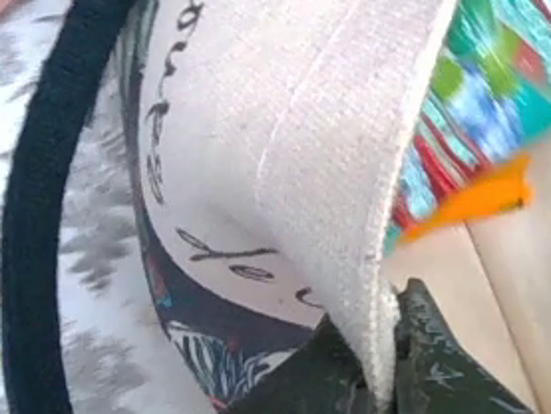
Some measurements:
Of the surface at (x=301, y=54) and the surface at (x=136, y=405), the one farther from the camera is the surface at (x=136, y=405).
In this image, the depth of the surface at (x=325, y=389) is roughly 9 centimeters.
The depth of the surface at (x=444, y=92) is 31 centimeters.
